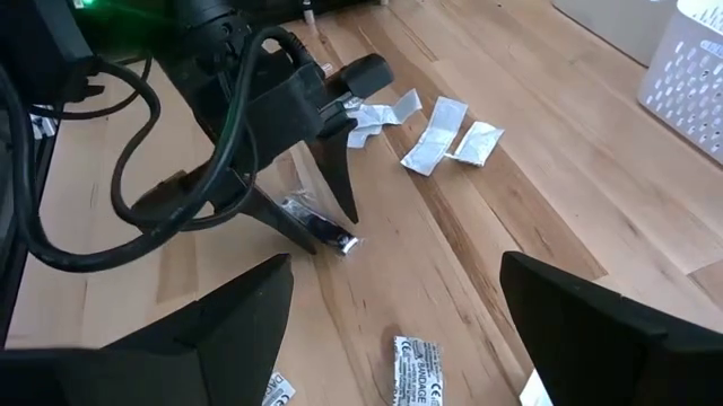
What is the Euclidean distance from the gripper fingertips to the white perforated basket at pixel (681, 89) (mm)? No need to be exact. Number only.
323
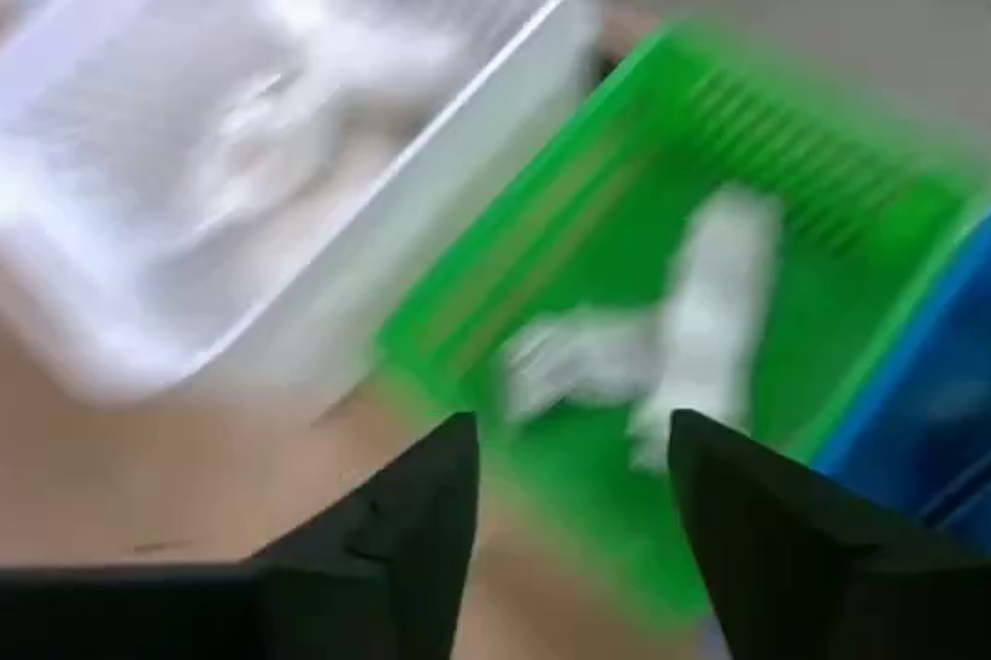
What is the Euclidean distance from the gripper fingertips to the blue basket at pixel (975, 415) (mm)? No need to be exact. Number only.
151
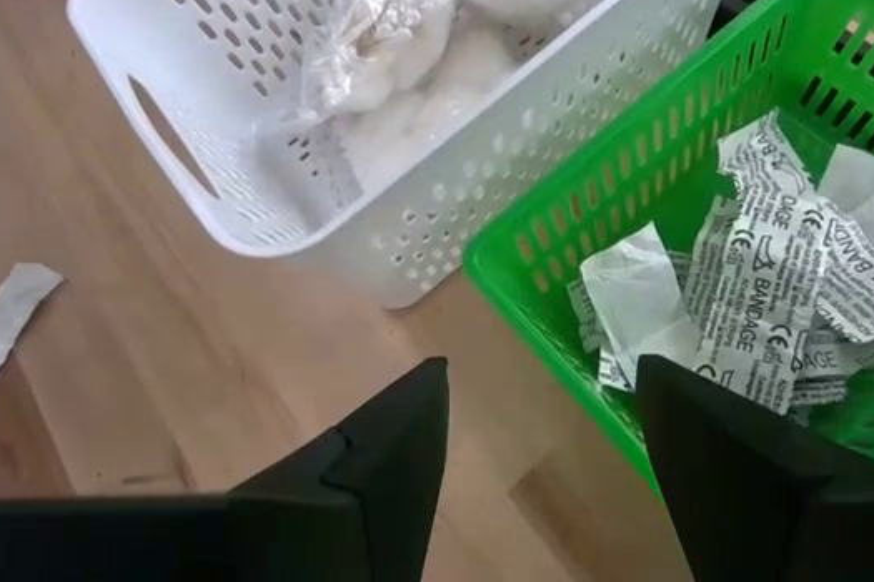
What is the Euclidean distance from the gripper fingertips to the white lattice basket at pixel (195, 42) (mm)? No need to be exact. Number only.
199
